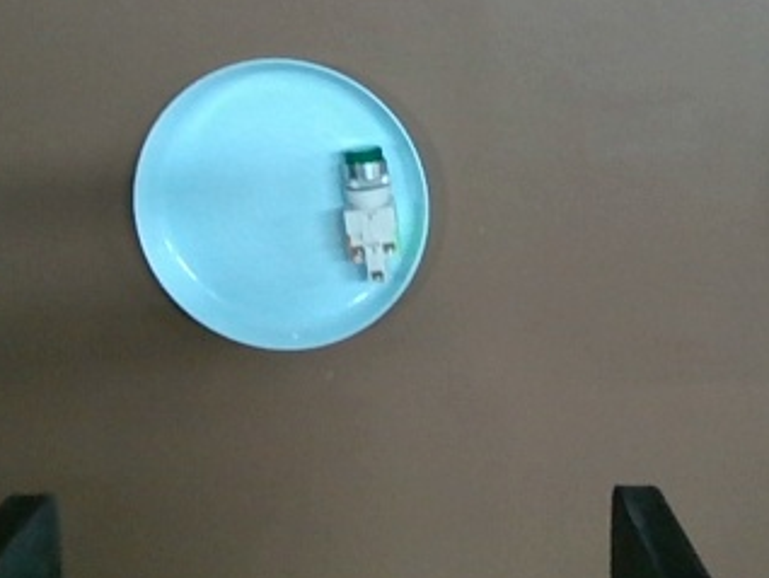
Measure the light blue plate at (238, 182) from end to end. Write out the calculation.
True span ≈ 18.6 cm
Endpoints: (175, 99), (386, 310)
Span in the image = √((386 - 175)² + (310 - 99)²) = 298 px
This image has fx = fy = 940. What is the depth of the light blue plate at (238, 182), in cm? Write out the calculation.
Distance = focal length × true span / span in the image = 940 × 18.6 / 298 = 58.7 cm
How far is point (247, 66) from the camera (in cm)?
57.6
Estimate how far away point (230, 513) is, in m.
0.639
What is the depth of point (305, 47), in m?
0.581
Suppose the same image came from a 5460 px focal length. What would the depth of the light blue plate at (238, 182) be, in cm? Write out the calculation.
Distance = focal length × true span / span in the image = 5460 × 18.6 / 298 = 340.8 cm
